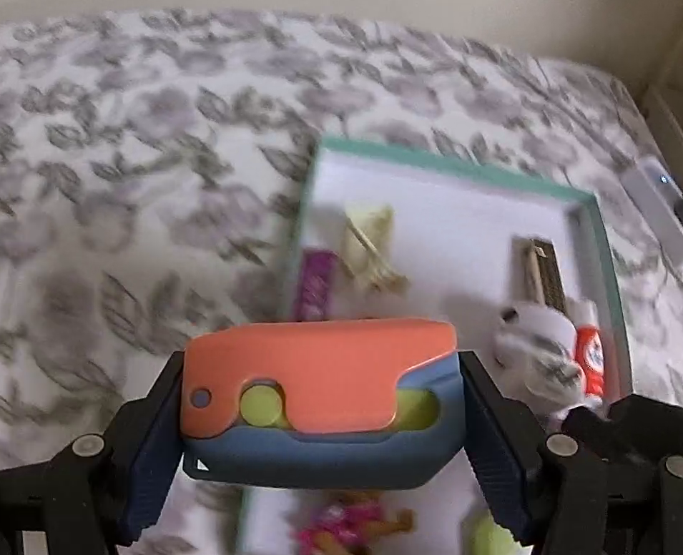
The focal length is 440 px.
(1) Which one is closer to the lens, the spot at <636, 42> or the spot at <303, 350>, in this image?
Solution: spot at <303, 350>
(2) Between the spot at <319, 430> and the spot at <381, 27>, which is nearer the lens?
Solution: spot at <319, 430>
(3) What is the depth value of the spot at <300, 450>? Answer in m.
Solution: 0.097
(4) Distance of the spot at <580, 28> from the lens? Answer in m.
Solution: 0.454
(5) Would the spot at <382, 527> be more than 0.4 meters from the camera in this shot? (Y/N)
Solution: N.
